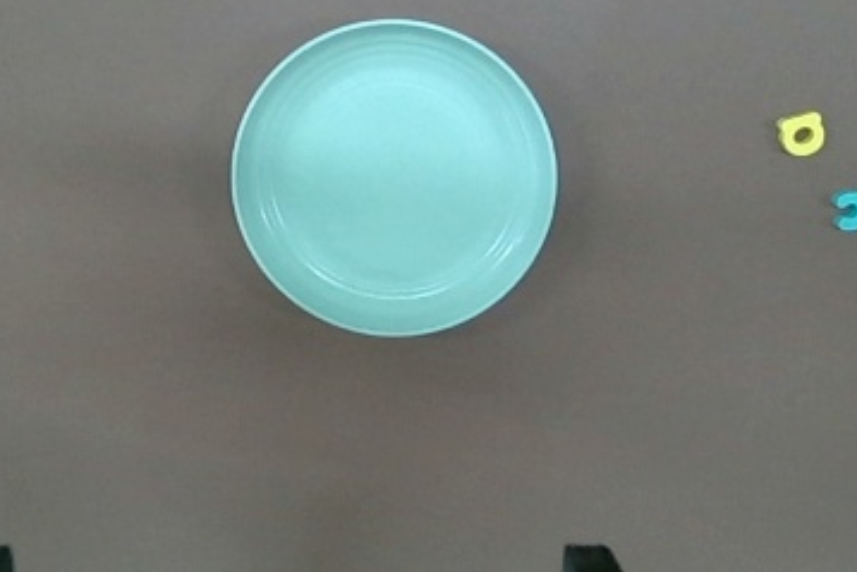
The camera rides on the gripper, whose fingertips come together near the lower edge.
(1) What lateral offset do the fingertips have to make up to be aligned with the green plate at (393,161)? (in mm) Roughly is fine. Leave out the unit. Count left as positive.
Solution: -37
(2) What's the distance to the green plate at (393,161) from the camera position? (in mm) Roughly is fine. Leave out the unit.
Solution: 584
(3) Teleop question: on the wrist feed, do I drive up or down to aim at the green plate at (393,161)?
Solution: up
